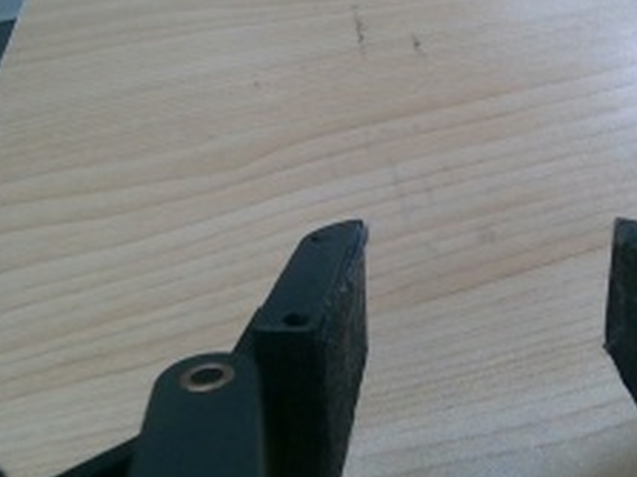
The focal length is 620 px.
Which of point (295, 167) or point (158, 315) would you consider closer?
point (158, 315)

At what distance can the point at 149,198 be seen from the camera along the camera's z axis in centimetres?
21.4

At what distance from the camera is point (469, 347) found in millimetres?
153

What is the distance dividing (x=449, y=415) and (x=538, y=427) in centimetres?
2.1

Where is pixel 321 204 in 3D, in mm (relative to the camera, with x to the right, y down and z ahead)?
(2, -11, 196)

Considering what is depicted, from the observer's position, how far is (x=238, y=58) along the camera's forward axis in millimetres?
258

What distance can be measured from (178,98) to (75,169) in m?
0.045

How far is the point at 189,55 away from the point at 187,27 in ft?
0.075

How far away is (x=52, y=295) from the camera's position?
0.640ft

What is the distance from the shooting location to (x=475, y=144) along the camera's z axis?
19.9 cm

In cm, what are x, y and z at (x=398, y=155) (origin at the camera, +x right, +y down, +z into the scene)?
(2.7, -2.7, 20.3)

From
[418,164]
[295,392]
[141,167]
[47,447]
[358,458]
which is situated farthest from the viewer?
[141,167]

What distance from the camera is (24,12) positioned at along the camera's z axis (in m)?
0.314

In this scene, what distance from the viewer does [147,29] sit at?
28.5 centimetres

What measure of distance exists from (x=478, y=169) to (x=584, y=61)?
0.225ft

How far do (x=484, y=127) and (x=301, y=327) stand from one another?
0.149m

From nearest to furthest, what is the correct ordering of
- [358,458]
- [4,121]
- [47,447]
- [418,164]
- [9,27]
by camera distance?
1. [358,458]
2. [47,447]
3. [418,164]
4. [4,121]
5. [9,27]

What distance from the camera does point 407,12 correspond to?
25.8cm

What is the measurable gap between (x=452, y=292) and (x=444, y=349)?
18mm

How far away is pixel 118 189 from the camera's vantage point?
0.721ft

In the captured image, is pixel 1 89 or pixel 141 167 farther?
pixel 1 89

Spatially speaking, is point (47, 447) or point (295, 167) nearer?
point (47, 447)

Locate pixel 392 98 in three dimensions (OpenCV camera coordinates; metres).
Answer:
(0.027, -0.051, 0.223)
